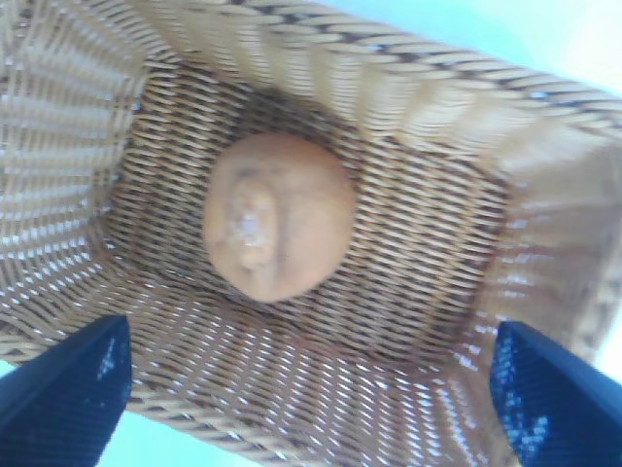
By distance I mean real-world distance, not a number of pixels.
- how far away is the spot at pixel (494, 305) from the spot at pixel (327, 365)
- approximately 3.7 in
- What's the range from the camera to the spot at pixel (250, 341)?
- approximately 10.7 in
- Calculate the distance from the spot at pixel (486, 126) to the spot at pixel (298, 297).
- approximately 5.4 in
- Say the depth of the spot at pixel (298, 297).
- approximately 11.2 in
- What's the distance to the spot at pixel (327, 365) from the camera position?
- approximately 10.9 in
